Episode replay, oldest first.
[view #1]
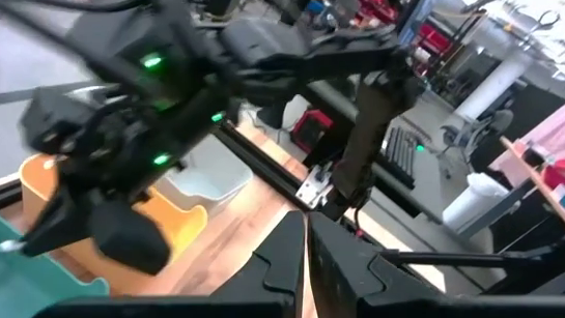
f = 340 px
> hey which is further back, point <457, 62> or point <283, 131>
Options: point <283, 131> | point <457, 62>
point <457, 62>
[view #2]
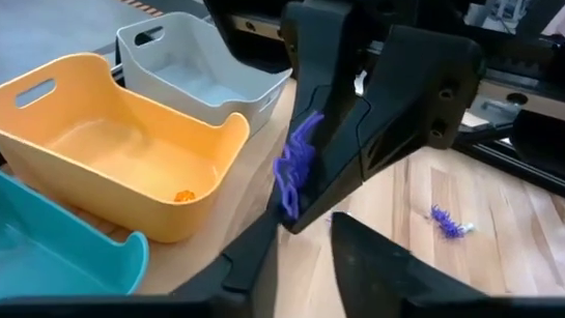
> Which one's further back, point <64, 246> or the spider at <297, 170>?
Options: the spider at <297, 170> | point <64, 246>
point <64, 246>
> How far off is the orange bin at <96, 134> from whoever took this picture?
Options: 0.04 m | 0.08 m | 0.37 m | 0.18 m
0.37 m
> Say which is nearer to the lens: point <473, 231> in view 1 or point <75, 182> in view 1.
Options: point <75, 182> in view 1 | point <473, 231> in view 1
point <75, 182> in view 1
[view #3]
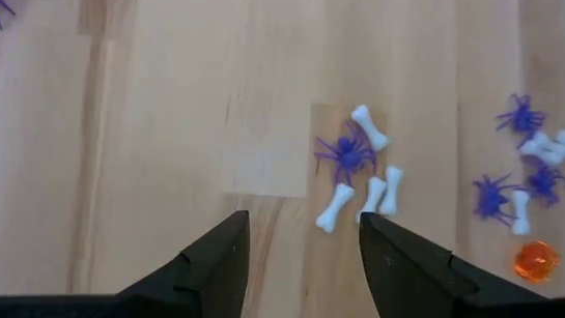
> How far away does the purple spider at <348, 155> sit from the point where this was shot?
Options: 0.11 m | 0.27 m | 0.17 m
0.17 m
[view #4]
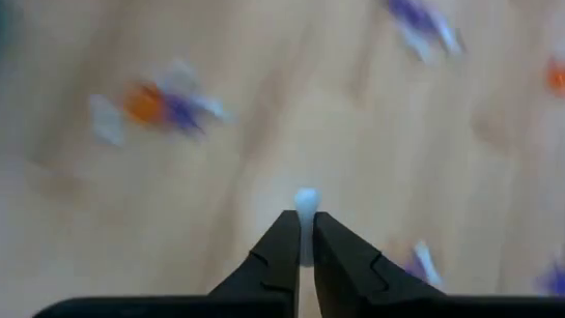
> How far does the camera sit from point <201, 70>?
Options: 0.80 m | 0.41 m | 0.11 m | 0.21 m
0.21 m
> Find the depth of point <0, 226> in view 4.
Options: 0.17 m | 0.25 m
0.17 m
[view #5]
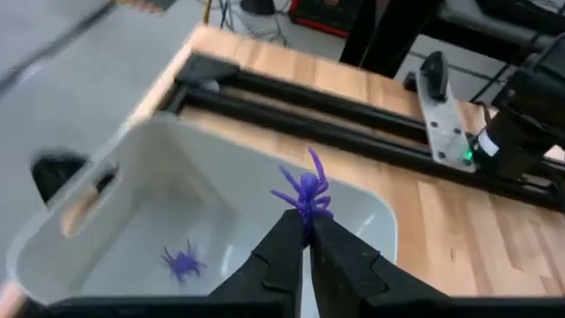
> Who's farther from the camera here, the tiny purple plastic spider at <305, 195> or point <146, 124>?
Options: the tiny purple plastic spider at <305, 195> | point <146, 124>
point <146, 124>
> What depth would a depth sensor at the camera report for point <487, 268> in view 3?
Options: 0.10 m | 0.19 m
0.19 m
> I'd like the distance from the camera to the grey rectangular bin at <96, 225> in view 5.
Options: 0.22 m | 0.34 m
0.22 m
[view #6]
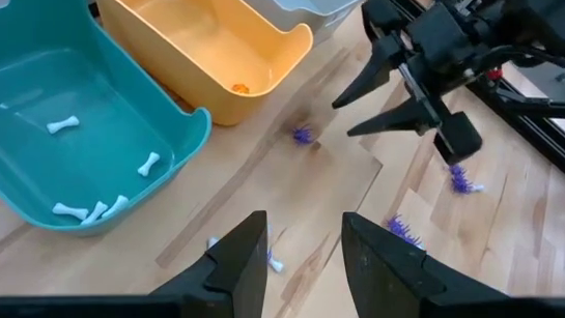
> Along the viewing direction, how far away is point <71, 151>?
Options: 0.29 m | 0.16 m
0.29 m
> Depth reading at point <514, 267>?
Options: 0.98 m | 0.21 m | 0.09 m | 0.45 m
0.45 m
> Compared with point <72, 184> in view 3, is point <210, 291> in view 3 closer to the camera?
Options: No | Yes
Yes
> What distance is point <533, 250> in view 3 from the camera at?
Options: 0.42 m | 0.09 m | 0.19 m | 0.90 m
0.19 m
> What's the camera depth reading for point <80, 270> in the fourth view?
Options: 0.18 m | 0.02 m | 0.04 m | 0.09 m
0.18 m
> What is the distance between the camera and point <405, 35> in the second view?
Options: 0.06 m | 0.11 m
0.11 m
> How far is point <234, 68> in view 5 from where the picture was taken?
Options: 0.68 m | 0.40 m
0.40 m
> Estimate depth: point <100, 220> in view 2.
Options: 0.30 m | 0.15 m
0.30 m
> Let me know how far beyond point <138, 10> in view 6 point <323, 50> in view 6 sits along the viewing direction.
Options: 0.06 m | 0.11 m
0.11 m
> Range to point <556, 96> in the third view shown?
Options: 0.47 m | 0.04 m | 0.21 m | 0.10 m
0.21 m
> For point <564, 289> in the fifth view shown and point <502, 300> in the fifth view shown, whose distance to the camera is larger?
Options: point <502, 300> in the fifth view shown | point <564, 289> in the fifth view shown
point <564, 289> in the fifth view shown
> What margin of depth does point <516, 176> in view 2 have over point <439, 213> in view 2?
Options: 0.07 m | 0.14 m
0.14 m
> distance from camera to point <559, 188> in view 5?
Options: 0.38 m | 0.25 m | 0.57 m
0.38 m
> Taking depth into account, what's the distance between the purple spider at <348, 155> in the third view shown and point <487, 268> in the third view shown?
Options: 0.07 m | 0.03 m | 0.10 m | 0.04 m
0.10 m
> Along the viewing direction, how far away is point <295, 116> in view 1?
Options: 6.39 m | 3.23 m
3.23 m
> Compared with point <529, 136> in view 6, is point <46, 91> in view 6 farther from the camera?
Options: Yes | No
No
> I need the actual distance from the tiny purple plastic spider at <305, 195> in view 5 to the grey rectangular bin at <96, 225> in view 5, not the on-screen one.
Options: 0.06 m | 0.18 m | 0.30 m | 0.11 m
0.18 m
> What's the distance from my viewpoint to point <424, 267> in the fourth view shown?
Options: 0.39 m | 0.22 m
0.22 m
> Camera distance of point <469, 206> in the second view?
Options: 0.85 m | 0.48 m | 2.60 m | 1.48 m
0.48 m
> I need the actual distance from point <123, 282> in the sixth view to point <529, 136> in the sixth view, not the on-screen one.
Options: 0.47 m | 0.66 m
0.66 m
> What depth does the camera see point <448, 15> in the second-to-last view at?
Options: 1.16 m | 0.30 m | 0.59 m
0.59 m
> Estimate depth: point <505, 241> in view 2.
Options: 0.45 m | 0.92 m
0.45 m
